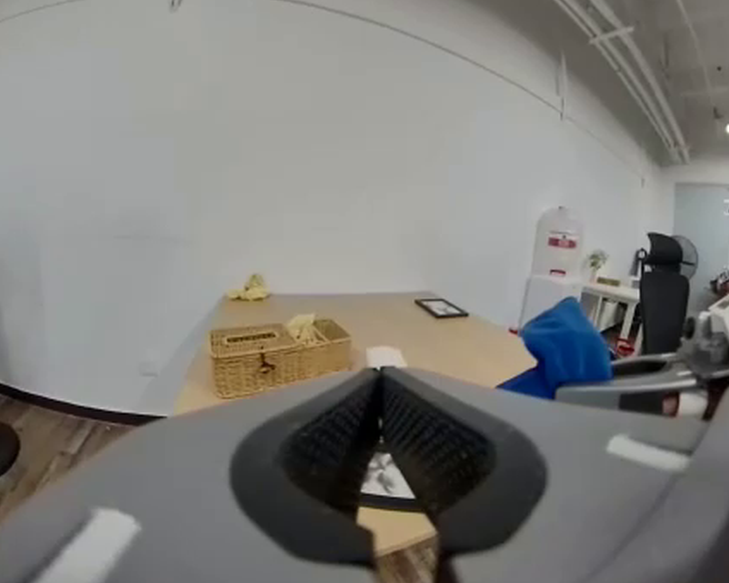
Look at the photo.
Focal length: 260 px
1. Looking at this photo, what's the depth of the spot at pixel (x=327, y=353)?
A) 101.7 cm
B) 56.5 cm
B) 56.5 cm
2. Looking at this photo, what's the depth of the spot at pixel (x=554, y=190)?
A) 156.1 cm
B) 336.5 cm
A) 156.1 cm
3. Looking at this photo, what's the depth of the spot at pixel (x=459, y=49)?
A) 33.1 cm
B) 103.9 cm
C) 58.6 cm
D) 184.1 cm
B) 103.9 cm
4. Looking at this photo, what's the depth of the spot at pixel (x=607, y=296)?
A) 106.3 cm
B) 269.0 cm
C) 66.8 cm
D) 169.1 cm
D) 169.1 cm
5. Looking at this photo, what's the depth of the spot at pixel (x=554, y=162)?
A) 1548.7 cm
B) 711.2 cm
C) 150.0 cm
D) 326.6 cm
C) 150.0 cm
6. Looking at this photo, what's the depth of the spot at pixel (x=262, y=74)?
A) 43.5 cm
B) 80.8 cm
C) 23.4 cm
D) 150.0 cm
B) 80.8 cm
